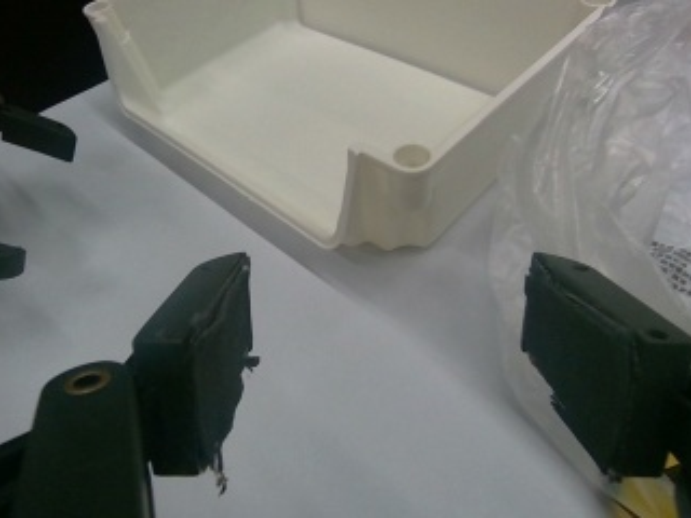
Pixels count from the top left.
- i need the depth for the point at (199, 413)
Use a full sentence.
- The point at (199, 413) has a depth from the camera of 7.0 centimetres.
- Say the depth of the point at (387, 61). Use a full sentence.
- As far as I can tell, the point at (387, 61) is 39.1 centimetres from the camera.
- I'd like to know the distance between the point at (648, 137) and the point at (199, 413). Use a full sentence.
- In the real scene, the point at (648, 137) and the point at (199, 413) are separated by 20.3 centimetres, point to point.
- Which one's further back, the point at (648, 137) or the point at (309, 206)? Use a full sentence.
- In this photo, of the point at (648, 137) and the point at (309, 206), the more distant one is the point at (309, 206).
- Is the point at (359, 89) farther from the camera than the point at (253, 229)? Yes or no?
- Yes.
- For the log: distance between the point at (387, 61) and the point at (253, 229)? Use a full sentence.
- Going straight from the point at (387, 61) to the point at (253, 229) covers 20.0 centimetres.
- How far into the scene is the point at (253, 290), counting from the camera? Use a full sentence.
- In this image, the depth of the point at (253, 290) is roughly 26.5 centimetres.
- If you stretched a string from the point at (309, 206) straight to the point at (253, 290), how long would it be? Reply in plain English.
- Straight-line distance, the point at (309, 206) to the point at (253, 290): 6.8 centimetres.
